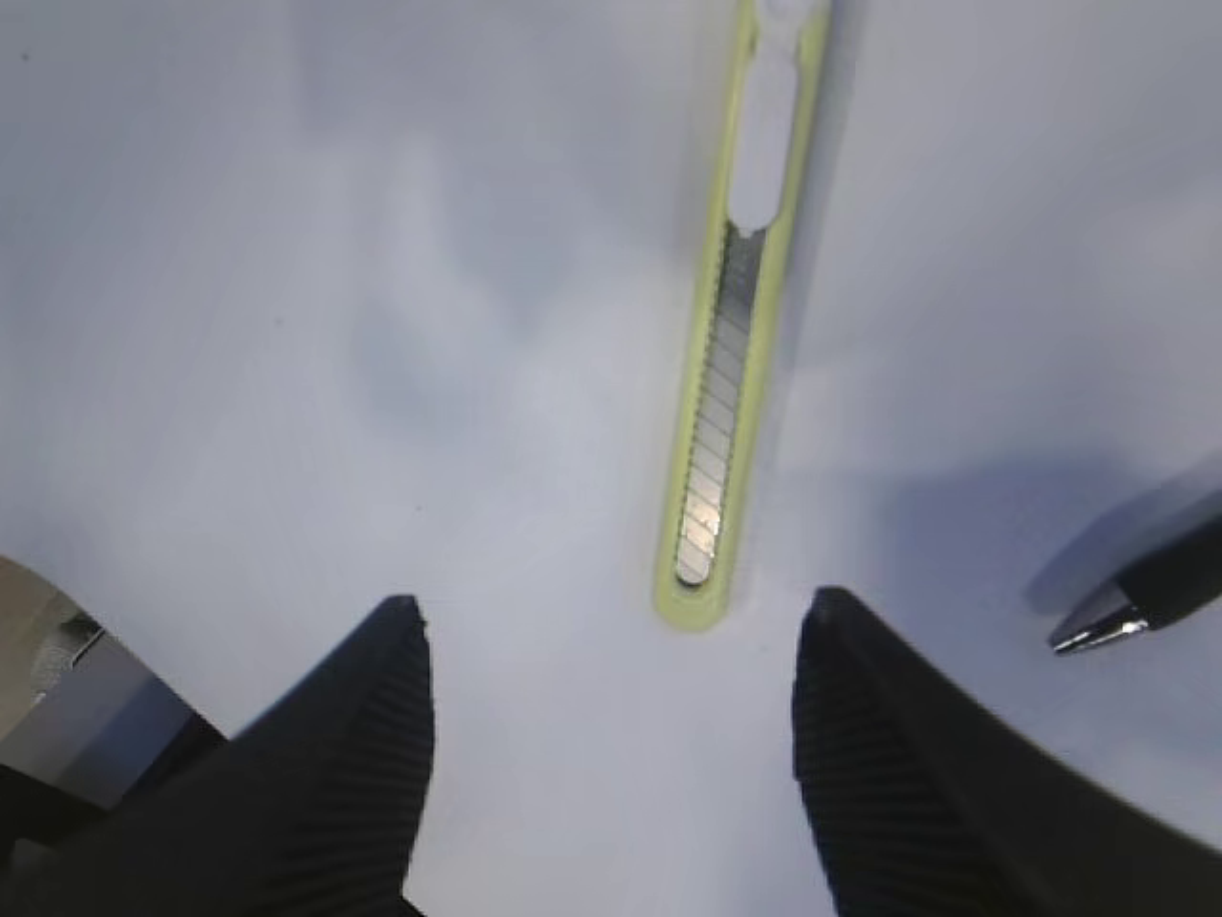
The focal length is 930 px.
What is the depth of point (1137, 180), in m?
0.158
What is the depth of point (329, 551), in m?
0.205
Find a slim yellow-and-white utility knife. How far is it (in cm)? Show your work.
Pixel: (783, 33)
Edges: (695, 305), (778, 318)
Apparent size = √((778 - 695)² + (318 - 305)²) = 84 px
True size ≈ 1.5 cm
Depth = focal length · true size / apparent size = 930 · 1.5 / 84 = 16.6 cm
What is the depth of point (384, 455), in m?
0.196
